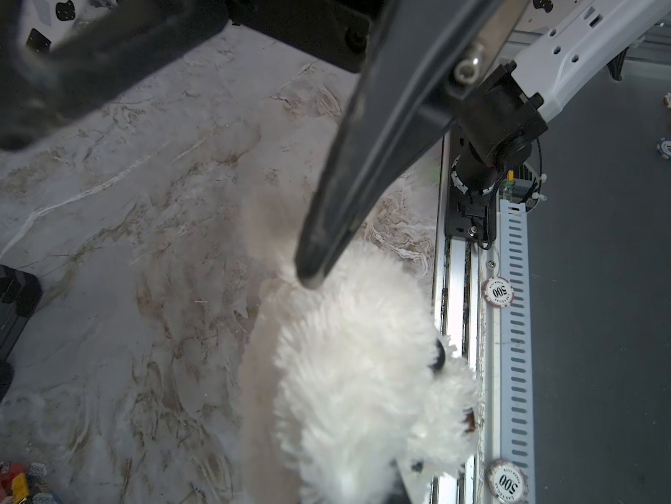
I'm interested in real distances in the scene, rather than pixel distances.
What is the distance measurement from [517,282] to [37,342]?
639 millimetres

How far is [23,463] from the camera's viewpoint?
0.335 metres

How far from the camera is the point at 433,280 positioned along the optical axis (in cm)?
38.6

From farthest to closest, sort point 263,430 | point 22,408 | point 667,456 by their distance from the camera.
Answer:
point 22,408
point 667,456
point 263,430

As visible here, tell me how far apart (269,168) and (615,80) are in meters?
0.626

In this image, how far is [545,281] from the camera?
1.237 feet

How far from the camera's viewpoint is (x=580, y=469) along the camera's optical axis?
0.302m

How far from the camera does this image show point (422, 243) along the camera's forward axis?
0.405 metres

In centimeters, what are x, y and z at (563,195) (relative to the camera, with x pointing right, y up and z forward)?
(35.1, 8.0, 41.9)

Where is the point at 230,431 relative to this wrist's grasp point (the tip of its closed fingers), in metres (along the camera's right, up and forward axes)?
(-0.128, -0.143, 0.243)

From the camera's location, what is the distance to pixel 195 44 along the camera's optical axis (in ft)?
0.310

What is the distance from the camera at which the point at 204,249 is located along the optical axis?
0.416 m

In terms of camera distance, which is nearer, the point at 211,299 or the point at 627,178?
the point at 211,299

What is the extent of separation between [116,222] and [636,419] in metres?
0.734

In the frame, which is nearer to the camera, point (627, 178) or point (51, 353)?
point (51, 353)

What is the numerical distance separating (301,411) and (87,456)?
1.416 ft

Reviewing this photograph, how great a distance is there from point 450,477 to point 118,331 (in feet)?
1.452

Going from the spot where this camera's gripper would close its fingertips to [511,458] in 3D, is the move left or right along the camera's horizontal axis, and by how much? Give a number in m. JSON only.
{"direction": "right", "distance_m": 0.202}

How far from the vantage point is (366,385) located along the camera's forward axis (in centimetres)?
6.5

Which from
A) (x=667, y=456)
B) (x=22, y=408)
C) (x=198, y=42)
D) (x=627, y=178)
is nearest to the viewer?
(x=198, y=42)

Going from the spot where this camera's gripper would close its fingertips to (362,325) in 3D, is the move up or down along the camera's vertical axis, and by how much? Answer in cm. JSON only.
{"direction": "up", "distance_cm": 3.7}

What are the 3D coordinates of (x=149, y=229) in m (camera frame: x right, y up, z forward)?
(-0.268, 0.030, 0.431)

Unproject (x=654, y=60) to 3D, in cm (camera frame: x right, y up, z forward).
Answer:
(58.9, 33.0, 50.5)

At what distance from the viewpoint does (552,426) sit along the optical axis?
0.318 m

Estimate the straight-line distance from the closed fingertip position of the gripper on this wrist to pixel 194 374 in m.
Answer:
0.334

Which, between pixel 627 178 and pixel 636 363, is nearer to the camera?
pixel 636 363

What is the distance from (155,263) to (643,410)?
0.658 meters
